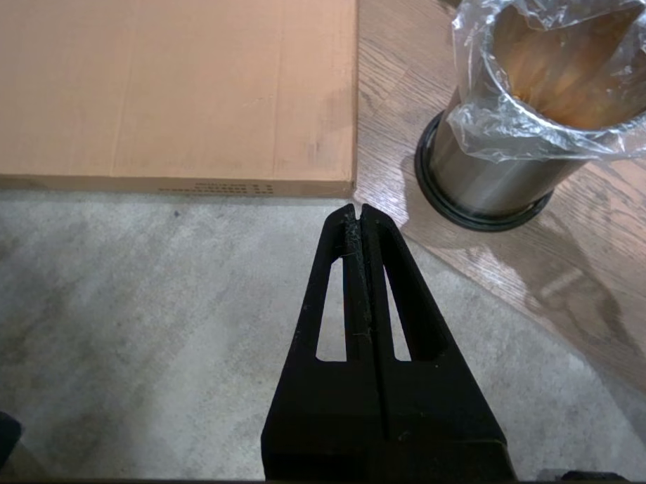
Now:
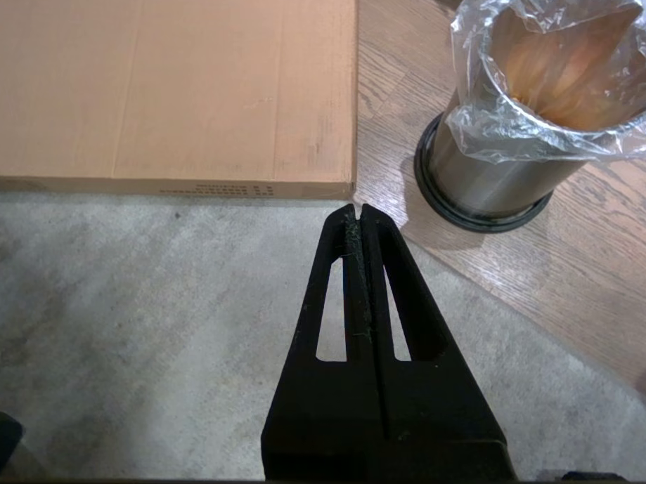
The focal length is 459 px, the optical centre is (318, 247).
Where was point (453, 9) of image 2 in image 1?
[454, 6]
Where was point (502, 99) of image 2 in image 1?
[504, 97]
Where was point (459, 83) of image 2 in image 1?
[460, 82]
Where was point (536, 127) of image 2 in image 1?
[538, 126]
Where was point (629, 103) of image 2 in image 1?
[631, 102]
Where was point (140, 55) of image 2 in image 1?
[139, 53]
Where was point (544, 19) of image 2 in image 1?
[546, 17]
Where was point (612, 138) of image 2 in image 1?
[614, 137]
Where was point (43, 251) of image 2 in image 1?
[42, 250]
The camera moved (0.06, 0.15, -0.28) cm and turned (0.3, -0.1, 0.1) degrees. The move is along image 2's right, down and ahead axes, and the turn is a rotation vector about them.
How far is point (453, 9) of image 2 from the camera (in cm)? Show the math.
Same point in image 1: (454, 6)
Lens distortion: small
With the camera's turn undone = (454, 6) rotated by (-0.3, 0.1, -0.1) degrees = (454, 9)
Parallax in x = 454 - 453 = 1 px, too small to triangulate
Depth: about 86.8 cm
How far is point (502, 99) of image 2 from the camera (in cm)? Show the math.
Same point in image 1: (504, 97)
Lens distortion: small
With the camera's turn undone = (504, 97) rotated by (-0.3, 0.1, -0.1) degrees = (504, 99)
Parallax in x = 504 - 502 = 2 px, too small to triangulate
Depth: about 45.4 cm
